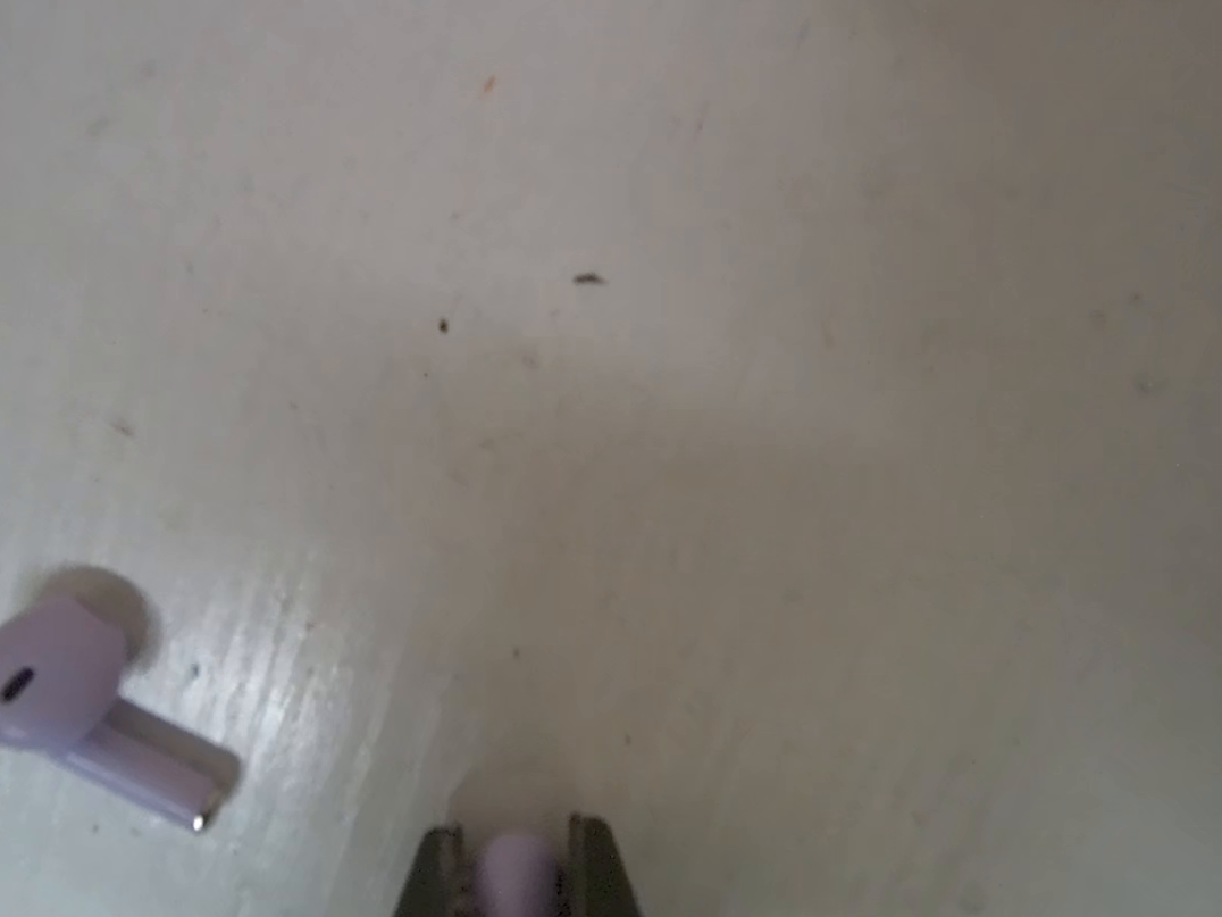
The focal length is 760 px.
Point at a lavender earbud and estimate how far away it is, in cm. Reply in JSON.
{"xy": [42, 684], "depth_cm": 8.4}
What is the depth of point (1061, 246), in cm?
8.9
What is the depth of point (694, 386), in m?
0.091
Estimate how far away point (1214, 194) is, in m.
0.088
